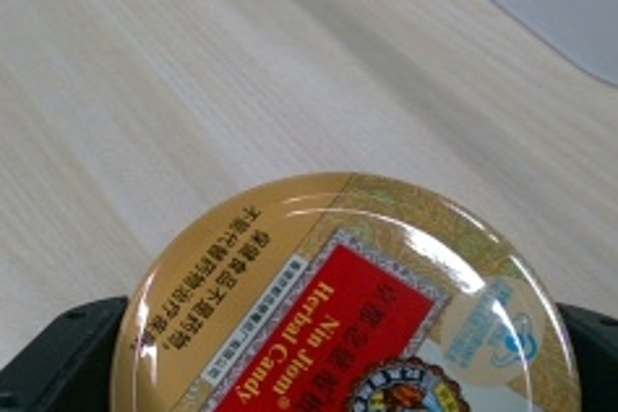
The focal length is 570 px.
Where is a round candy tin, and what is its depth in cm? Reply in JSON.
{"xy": [348, 392], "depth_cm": 7.3}
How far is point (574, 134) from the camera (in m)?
0.15
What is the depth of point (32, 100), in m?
0.16
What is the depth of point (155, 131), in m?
0.15
